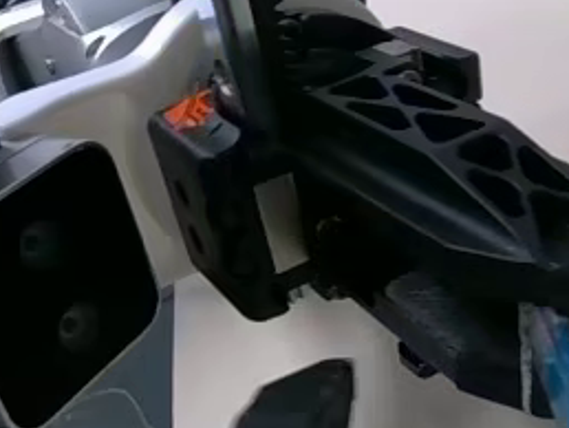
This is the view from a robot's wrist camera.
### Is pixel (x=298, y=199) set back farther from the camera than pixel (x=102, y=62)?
no

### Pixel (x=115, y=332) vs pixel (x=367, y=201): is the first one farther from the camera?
yes

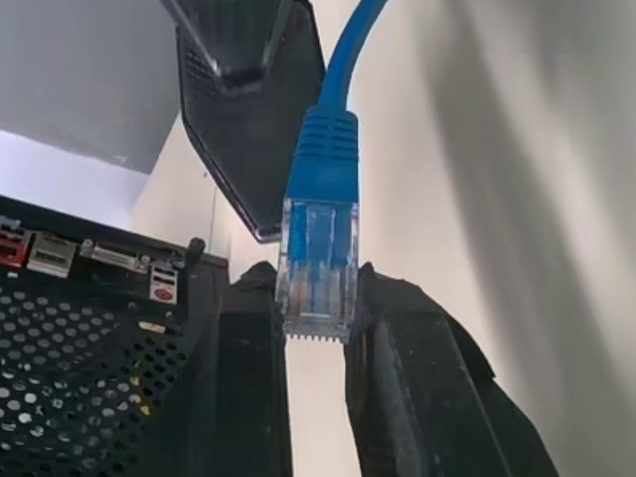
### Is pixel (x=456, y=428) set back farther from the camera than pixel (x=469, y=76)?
no

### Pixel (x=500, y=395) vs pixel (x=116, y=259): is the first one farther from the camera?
no

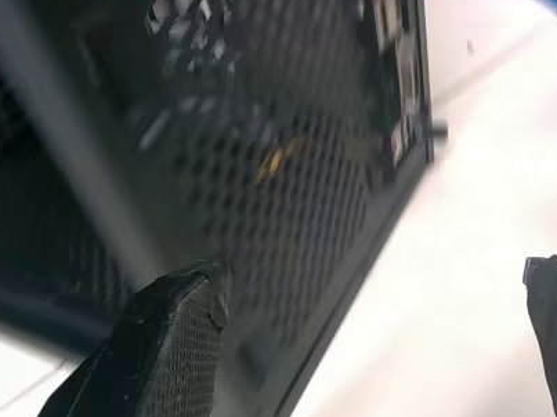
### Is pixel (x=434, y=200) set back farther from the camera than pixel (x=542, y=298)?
yes

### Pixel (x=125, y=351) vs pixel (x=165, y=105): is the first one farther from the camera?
no

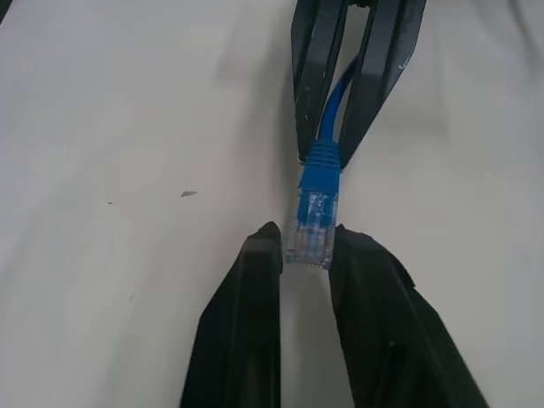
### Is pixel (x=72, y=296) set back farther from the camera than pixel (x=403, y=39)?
yes

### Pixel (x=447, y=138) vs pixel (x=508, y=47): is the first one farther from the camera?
no

